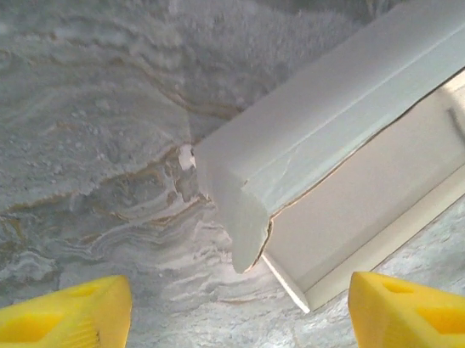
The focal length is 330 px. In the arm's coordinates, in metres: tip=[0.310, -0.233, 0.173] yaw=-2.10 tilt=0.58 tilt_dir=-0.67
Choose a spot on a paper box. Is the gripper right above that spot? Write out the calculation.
Paper box: at (405, 155)
Going straight down, the gripper lands at: (218, 241)
Offset right in the image ≈ 0.149 m
Offset up in the image ≈ 0.065 m
Image right, in the arm's axes = (cos(yaw), sin(yaw)) = (cos(-2.10), sin(-2.10)) = (-0.505, -0.863)
Image up, in the arm's axes = (-sin(yaw), cos(yaw)) = (0.863, -0.505)
Move = offset right · image right + offset up · image up = 0.149 · (-0.505, -0.863) + 0.065 · (0.863, -0.505) = (-0.019, -0.161) m
Target = tip + move = (0.310, -0.233) + (-0.019, -0.161) = (0.291, -0.394) m
Length of the move = √((-0.019)² + (-0.161)²) = 0.162 m
Lined up (within 0.02 m)? 0.162 ≥ 0.02, so no
